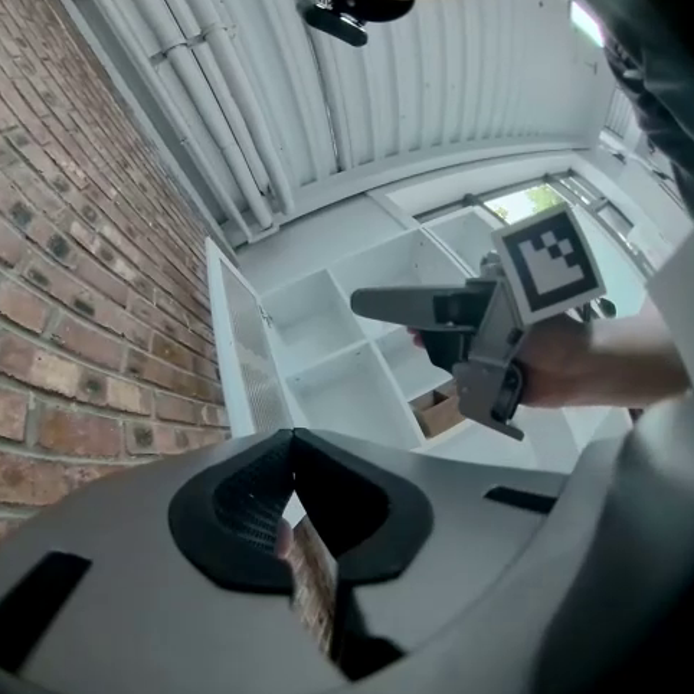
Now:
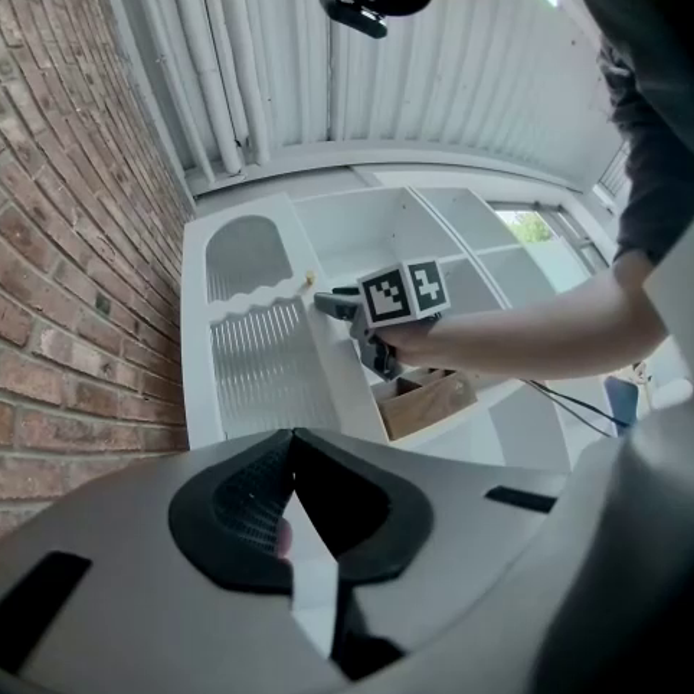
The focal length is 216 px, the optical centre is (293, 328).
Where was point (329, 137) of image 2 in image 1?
[339, 168]
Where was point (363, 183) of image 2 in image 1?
[380, 208]
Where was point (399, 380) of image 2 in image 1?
[434, 393]
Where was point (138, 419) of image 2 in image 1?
hidden
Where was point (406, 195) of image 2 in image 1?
[422, 235]
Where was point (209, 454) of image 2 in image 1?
on the gripper
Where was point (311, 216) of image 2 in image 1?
[348, 270]
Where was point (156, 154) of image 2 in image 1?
[203, 228]
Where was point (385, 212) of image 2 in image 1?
[406, 251]
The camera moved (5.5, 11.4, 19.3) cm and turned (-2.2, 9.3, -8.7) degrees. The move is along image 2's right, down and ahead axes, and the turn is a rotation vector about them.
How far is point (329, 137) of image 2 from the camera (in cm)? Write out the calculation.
Match in image 1: (339, 168)
Lens distortion: too large to triangulate
Estimated depth ~ 119.4 cm
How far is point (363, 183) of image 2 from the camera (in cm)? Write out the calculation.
Match in image 1: (380, 208)
Lens distortion: too large to triangulate
Estimated depth ~ 116.2 cm
